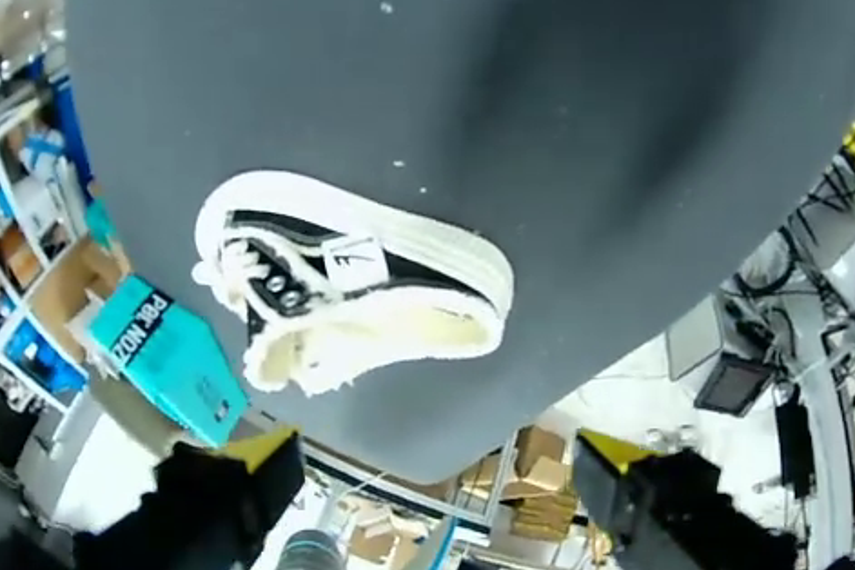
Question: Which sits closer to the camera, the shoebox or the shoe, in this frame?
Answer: shoe

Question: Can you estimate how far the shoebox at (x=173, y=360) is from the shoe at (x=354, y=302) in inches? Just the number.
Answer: 18.5

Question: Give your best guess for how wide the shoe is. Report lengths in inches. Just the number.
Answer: 5.2

